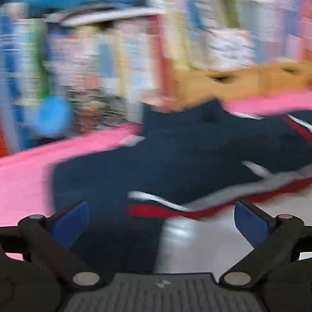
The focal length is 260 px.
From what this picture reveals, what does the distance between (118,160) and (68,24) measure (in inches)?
11.54

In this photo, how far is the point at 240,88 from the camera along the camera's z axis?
0.577m

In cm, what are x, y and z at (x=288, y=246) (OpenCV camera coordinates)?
(4.4, 3.1, 7.5)

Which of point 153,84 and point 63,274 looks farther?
point 153,84

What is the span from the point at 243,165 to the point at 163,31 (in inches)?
12.82

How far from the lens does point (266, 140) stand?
349 millimetres

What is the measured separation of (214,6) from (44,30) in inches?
15.82

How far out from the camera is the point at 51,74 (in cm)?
44.4

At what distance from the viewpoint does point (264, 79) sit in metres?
0.591

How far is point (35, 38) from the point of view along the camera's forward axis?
0.401 m

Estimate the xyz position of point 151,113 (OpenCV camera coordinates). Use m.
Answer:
(-0.008, -0.069, 0.420)

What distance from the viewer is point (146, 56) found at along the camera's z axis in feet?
1.688

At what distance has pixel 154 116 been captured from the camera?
41.7 centimetres

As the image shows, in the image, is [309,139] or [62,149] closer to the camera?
[309,139]

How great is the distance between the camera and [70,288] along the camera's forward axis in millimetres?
60

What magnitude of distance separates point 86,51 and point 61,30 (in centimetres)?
6.8

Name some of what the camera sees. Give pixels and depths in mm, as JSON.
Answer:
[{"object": "garment", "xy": [181, 156], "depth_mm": 325}]

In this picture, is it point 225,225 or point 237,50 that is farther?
point 237,50
